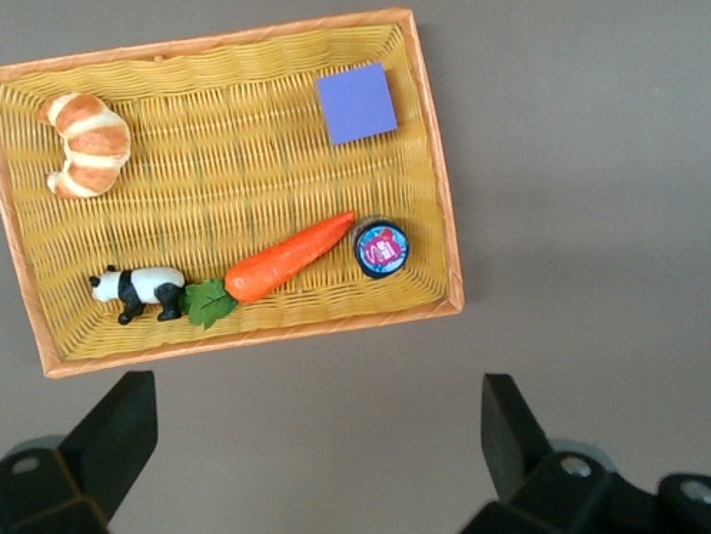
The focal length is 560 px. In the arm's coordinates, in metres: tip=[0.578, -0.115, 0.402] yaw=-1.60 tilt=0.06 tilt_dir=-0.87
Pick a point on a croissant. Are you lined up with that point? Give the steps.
Croissant: at (93, 132)
Going straight down, the gripper lands at: (327, 241)
Gap right in the image ≈ -0.209 m
Gap up in the image ≈ 0.108 m
Image right, in the arm's axes = (cos(yaw), sin(yaw)) = (cos(-1.60), sin(-1.60)) = (-0.029, -1.000)
Image up, in the arm's axes = (-sin(yaw), cos(yaw)) = (1.000, -0.029)
Move = gap right · image right + gap up · image up = -0.209 · (-0.029, -1.000) + 0.108 · (1.000, -0.029) = (0.114, 0.206) m
Goal = tip + move = (0.578, -0.115) + (0.114, 0.206) = (0.692, 0.091) m
Distance to move = √(0.114² + 0.206²) = 0.235 m
Lined up (within 0.02 m)? 0.235 ≥ 0.02, so no
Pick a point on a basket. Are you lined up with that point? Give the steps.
Basket: at (232, 168)
Going straight down, the gripper lands at: (327, 241)
Gap right in the image ≈ -0.094 m
Gap up in the image ≈ 0.073 m
Image right, in the arm's axes = (cos(yaw), sin(yaw)) = (cos(-1.60), sin(-1.60)) = (-0.029, -1.000)
Image up, in the arm's axes = (-sin(yaw), cos(yaw)) = (1.000, -0.029)
Move = gap right · image right + gap up · image up = -0.094 · (-0.029, -1.000) + 0.073 · (1.000, -0.029) = (0.076, 0.092) m
Goal = tip + move = (0.578, -0.115) + (0.076, 0.092) = (0.654, -0.023) m
Distance to move = √(0.076² + 0.092²) = 0.119 m
Lined up (within 0.02 m)? 0.119 ≥ 0.02, so no
